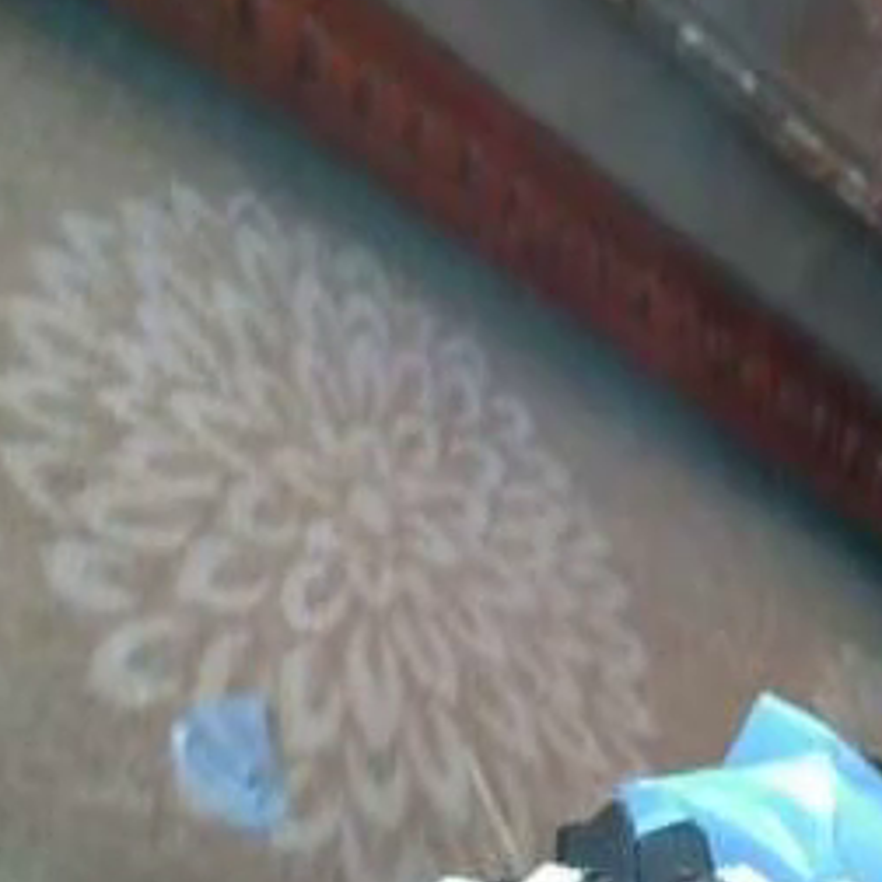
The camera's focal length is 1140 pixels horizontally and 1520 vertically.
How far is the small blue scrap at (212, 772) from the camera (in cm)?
55.9
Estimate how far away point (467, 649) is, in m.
0.691
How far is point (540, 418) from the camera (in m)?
0.904
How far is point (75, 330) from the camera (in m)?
0.620
